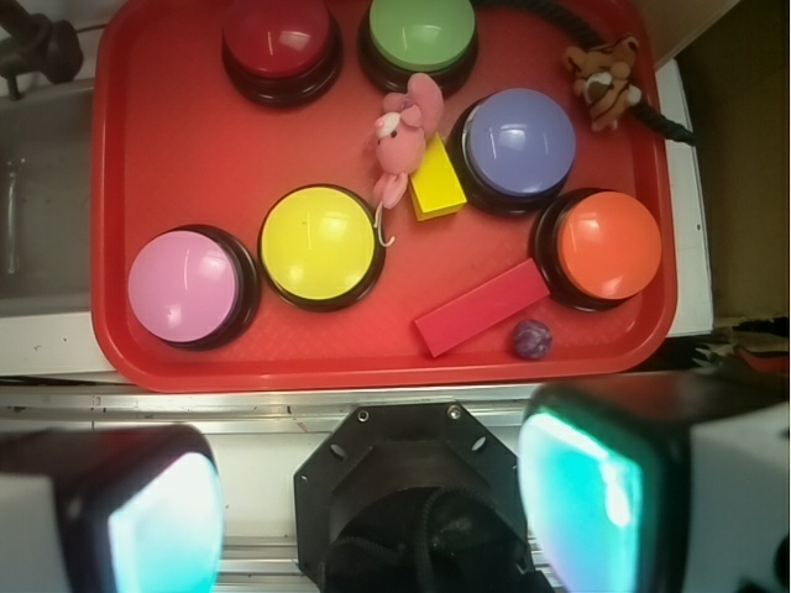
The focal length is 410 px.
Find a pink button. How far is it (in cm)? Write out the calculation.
Pixel: (182, 274)
Endpoints: (152, 331), (212, 241)
Apparent size = sqrt((212 - 152)**2 + (331 - 241)**2) = 108 px
Physical size ~ 6.7 cm
Depth = focal length * physical size / apparent size = 410 * 6.7 / 108 = 25.4 cm
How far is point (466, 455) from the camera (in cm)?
25.9
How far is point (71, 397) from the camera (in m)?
0.280
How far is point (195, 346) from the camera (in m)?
0.265
